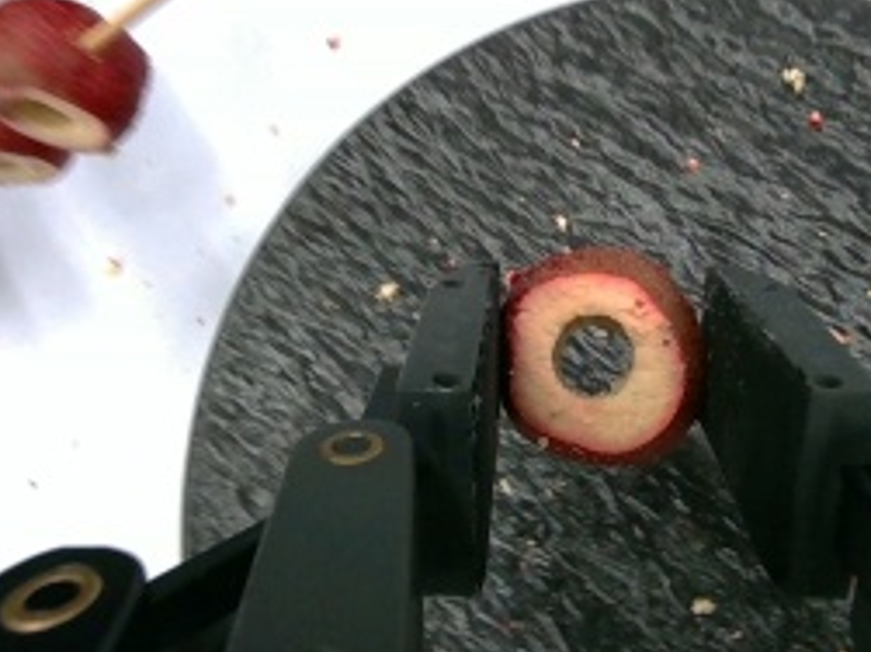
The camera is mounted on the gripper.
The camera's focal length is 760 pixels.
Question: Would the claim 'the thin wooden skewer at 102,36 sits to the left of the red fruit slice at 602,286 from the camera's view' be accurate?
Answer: yes

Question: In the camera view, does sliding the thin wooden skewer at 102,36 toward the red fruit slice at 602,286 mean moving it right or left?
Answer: right

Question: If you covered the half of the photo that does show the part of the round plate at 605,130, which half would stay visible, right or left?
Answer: left

